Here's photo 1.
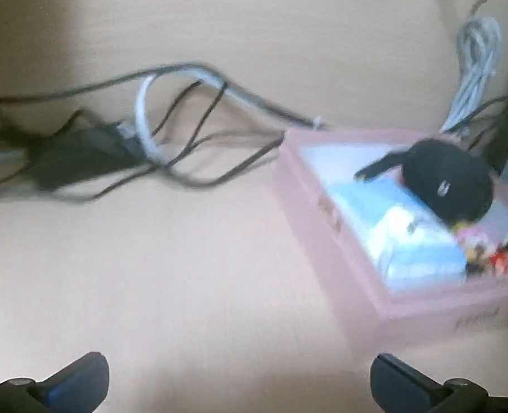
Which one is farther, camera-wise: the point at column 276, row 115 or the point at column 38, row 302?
point at column 276, row 115
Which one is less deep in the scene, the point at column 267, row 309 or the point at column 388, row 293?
point at column 388, row 293
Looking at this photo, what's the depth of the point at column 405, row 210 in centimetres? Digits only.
28.9
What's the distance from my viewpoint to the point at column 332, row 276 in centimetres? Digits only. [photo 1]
28.6
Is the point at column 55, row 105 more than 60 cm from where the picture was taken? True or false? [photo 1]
False.
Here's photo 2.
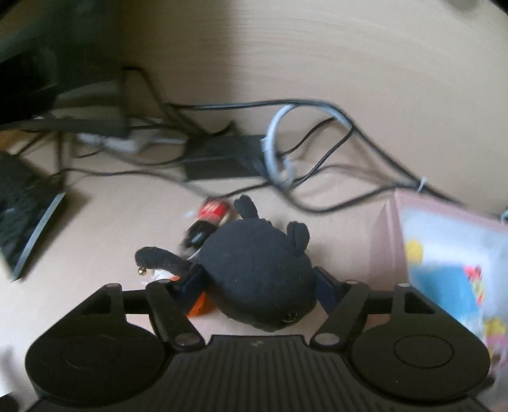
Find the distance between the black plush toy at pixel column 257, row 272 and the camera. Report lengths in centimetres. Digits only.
11.3
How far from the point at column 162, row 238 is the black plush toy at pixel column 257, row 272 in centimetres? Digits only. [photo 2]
14.7
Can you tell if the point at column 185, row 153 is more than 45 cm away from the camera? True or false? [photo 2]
False.
